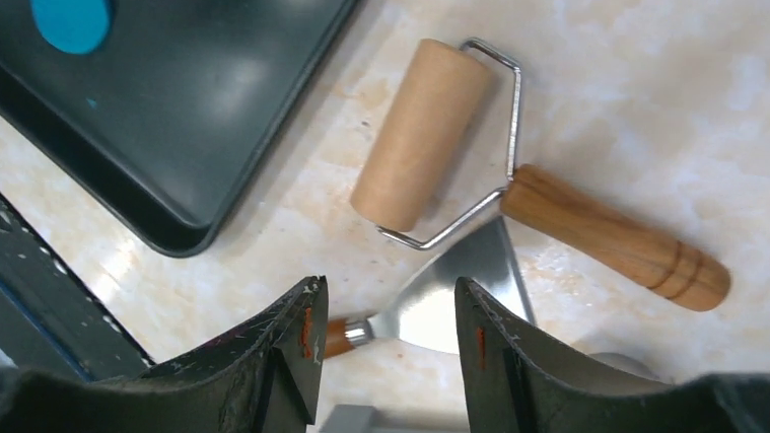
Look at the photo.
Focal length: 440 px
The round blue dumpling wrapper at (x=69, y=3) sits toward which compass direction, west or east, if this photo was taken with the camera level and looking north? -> west
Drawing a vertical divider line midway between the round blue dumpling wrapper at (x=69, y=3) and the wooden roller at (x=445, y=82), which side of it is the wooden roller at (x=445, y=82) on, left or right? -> right
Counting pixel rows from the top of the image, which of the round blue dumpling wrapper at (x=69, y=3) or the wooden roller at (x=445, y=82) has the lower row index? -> the round blue dumpling wrapper
